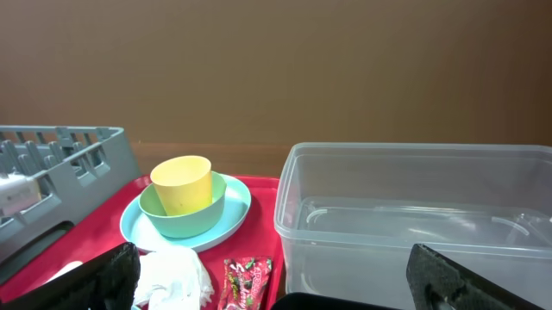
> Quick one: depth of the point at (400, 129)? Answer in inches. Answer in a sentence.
Measured from the camera, the point at (400, 129) is 22.7 in away.
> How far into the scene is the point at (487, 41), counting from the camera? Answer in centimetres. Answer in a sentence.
The camera is separated from the point at (487, 41) by 48.2 cm.
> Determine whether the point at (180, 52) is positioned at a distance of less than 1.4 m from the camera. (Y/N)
Y
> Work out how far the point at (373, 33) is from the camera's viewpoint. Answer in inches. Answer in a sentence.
The z-distance from the camera to the point at (373, 33) is 20.1 in.
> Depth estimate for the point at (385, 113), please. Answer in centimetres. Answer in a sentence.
Measured from the camera, the point at (385, 113) is 56.8 cm away.
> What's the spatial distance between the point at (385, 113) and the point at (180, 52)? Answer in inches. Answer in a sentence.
Taking depth into account, the point at (385, 113) and the point at (180, 52) are 17.6 in apart.
